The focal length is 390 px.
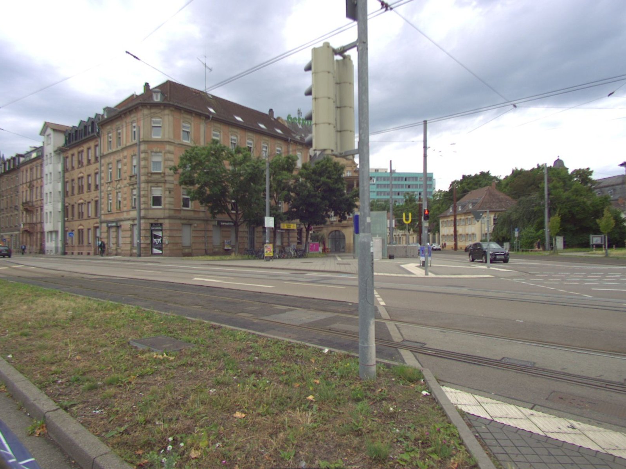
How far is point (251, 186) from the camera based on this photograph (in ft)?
120

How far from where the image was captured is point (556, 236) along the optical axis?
58.3 meters

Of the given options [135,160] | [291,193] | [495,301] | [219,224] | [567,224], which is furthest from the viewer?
[567,224]

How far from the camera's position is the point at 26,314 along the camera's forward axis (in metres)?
7.48

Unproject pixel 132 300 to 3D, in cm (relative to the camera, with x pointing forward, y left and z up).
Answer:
(1009, 472, -167)

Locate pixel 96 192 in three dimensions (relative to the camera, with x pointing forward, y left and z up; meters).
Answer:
(46.47, 26.06, 4.92)

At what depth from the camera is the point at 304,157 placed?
5698cm

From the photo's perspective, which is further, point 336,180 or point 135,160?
point 336,180

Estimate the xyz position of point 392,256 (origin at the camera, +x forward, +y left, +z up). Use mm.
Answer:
(34404, -6936, -1852)

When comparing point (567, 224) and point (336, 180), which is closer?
point (336, 180)

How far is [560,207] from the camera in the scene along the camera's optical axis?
57.8 meters

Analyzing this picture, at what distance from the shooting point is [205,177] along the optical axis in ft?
107

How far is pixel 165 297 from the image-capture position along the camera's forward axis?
10.5 meters

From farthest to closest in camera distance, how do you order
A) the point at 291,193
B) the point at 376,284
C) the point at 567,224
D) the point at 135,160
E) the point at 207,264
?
1. the point at 567,224
2. the point at 291,193
3. the point at 135,160
4. the point at 207,264
5. the point at 376,284

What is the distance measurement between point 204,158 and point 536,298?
3051 centimetres

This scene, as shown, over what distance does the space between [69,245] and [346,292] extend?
5244cm

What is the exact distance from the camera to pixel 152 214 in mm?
39316

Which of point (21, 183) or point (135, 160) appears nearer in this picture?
point (135, 160)

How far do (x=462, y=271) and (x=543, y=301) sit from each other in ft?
34.7

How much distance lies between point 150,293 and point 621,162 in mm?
58817

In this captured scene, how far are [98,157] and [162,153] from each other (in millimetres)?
11752

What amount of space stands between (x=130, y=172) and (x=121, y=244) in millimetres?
7744

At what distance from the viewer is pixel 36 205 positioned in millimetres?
60348
